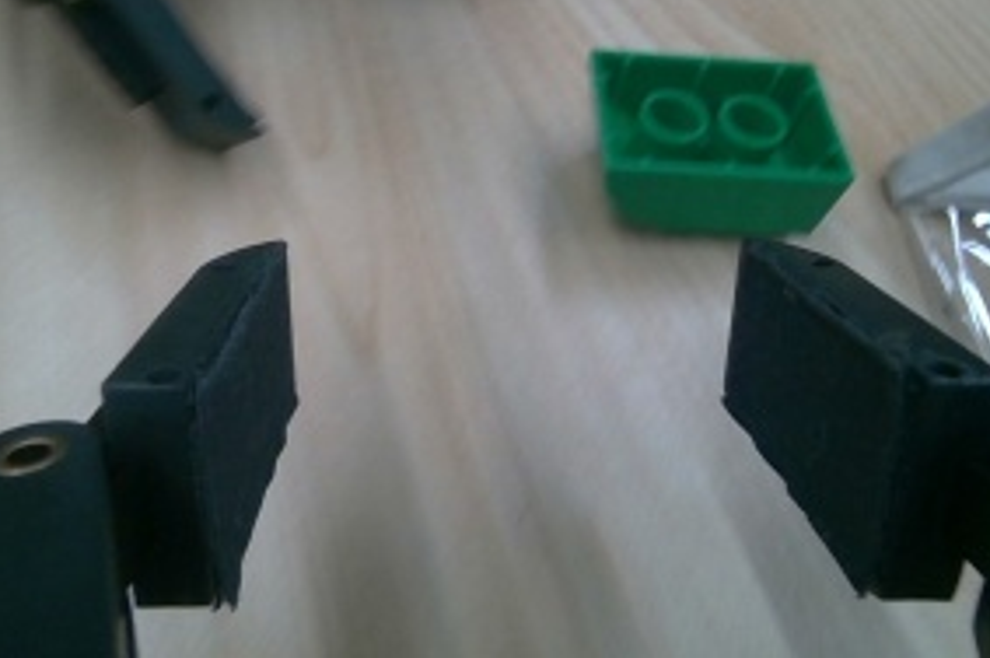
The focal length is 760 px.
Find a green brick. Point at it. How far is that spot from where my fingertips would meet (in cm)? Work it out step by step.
Where the fingertips would meet: pixel (506, 282), depth ≈ 11.2 cm
Green brick: pixel (722, 162), depth ≈ 14.8 cm
Ahead = object depth − fingertip depth = 14.8 − 11.2 = 3.6 cm
Right of the fingertips ≈ 4.5 cm
Down from the fingertips ≈ -2.1 cm
Straight-line distance = √(ahead² + right² + down²) = √(3.6² + 4.5² + (-2.1)²) = 6.1 cm
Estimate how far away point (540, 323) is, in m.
0.146
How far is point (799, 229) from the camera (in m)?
0.155
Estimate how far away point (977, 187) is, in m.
0.170
